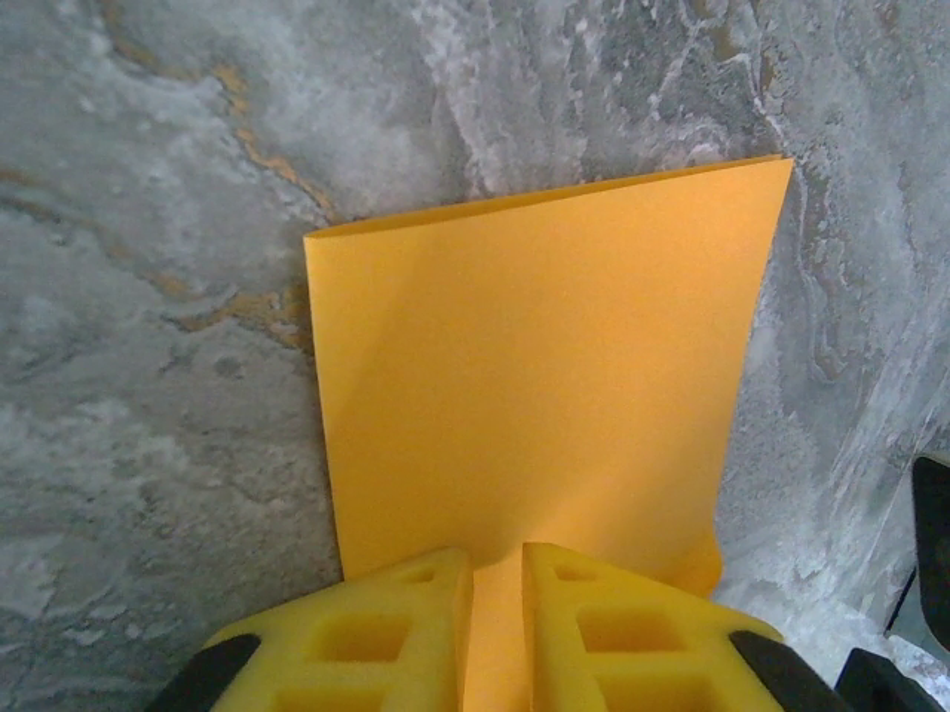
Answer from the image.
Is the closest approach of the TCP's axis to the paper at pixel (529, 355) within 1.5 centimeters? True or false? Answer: False
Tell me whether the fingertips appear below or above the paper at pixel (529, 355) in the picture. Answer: Below
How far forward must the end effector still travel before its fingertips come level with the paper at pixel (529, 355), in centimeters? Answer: 0.7 centimeters
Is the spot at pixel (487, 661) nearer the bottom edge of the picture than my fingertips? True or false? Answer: True
